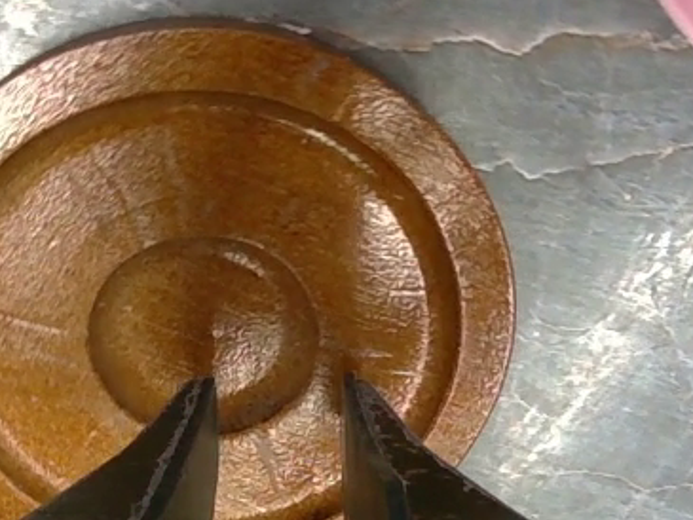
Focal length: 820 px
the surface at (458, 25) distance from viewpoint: 14 cm
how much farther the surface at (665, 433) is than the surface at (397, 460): 8 cm
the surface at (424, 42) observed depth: 14 cm
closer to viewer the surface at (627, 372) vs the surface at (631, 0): the surface at (631, 0)
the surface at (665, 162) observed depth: 15 cm
